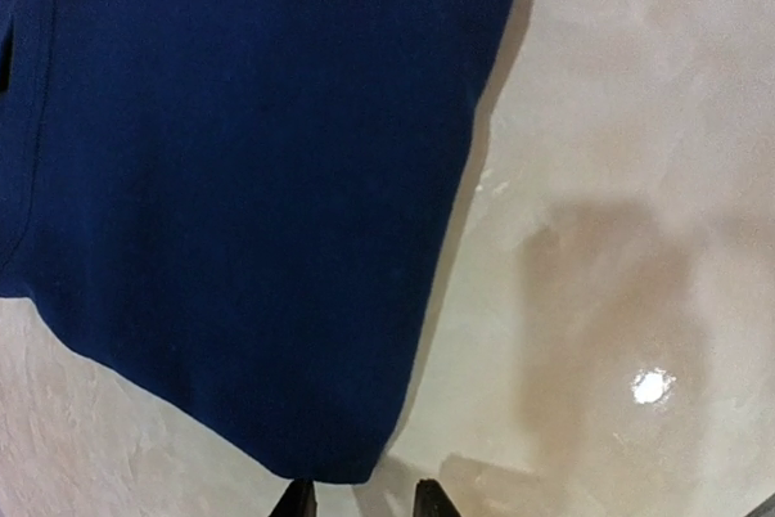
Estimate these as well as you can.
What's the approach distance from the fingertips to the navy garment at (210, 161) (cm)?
5.1 cm ahead.

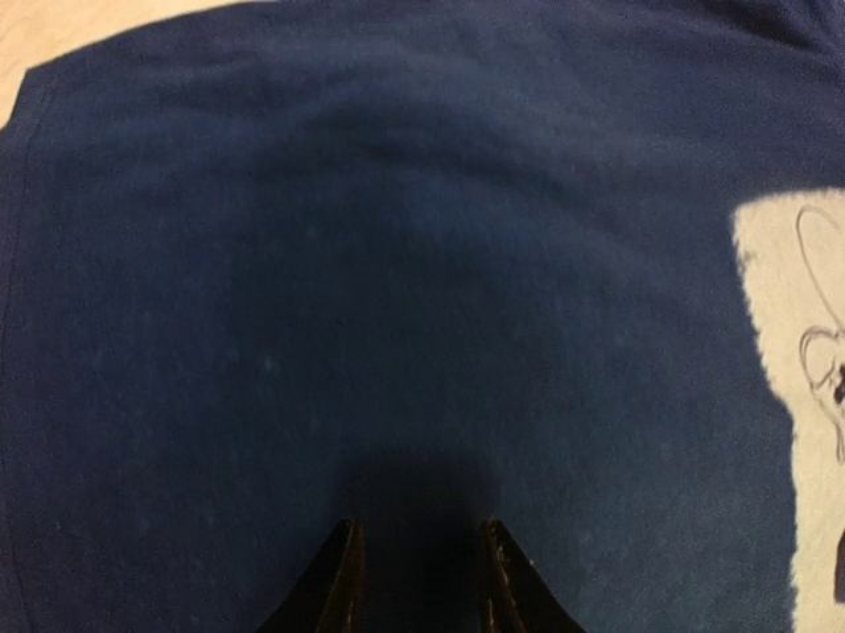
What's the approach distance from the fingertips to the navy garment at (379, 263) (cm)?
4.5 cm ahead.

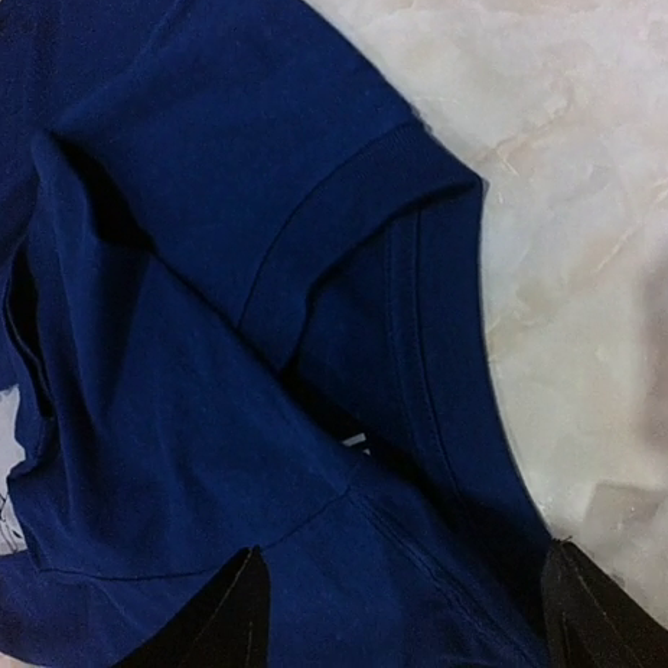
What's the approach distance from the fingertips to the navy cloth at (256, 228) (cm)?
8.5 cm ahead.

